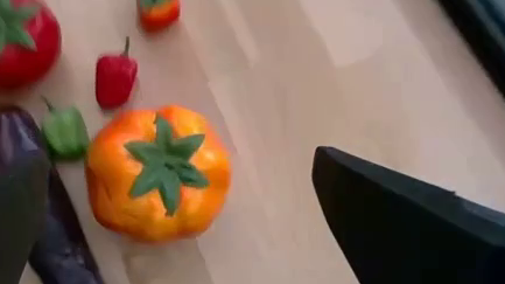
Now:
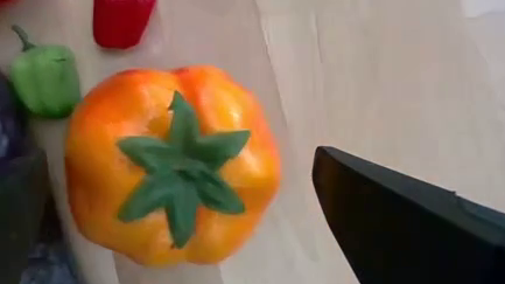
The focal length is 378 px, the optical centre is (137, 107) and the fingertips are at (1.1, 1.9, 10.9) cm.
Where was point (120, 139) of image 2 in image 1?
[126, 143]
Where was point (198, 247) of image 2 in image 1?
[183, 215]
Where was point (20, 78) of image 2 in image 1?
[49, 130]
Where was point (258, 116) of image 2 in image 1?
[210, 132]
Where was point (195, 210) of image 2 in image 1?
[178, 187]
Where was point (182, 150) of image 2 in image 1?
[165, 150]
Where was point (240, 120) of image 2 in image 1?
[198, 129]
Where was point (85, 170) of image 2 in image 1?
[103, 171]
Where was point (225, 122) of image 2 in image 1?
[188, 130]
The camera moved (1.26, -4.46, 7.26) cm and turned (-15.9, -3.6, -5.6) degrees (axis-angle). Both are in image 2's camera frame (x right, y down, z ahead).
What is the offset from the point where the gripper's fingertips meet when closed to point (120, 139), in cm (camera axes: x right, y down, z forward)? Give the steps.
Same point in image 1: (126, 143)
Lens distortion: small
Corrected for the turn = (126, 143) rotated by (15.9, 3.6, 5.6) degrees = (152, 37)
Shift in y = 37 − 139 = -102 px
Pixels from centre = 37 − 107 = -70 px
Depth = (focal length × move down − pixels from centre × move ahead) / shift = (378 × (-4.46) − (-70) × 7.26) / (-102) = (-1685.88 − (-508.2)) / (-102) = -1177.68 / (-102) = 11.5 cm
Right of the camera = (x − centre x) × depth / focal length = (120 − 137) × 11.5 / 378 = -0.5 cm
Down from the camera = (y − centre y) × depth / focal length = (139 − 107) × 11.5 / 378 = 1.0 cm
Offset = (right, down, depth) − fingertips = (-0.5, 1.0, 11.5) − (1.1, 1.9, 10.9) = (-1.6, -0.9, 0.6) cm
Between the fingers? maybe
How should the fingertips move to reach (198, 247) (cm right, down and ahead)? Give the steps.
Same point in image 1: (183, 215)
Lens distortion: small
Corrected for the turn = (183, 215) rotated by (15.9, 3.6, 5.6) degrees = (200, 113)
Shift in y = 113 − 247 = -134 px
Pixels from centre = 113 − 107 = 6 px
Depth = (focal length × move down − pixels from centre × move ahead) / shift = (378 × (-4.46) − 6 × 7.26) / (-134) = (-1685.88 − 43.56) / (-134) = -1729.44 / (-134) = 12.9 cm
Right of the camera = (x − centre x) × depth / focal length = (198 − 137) × 12.9 / 378 = 2.1 cm
Down from the camera = (y − centre y) × depth / focal length = (247 − 107) × 12.9 / 378 = 4.8 cm
Offset = (right, down, depth) − fingertips = (2.1, 4.8, 12.9) − (1.1, 1.9, 10.9) = (1.0, 2.9, 2.0) cm
Between the fingers? no
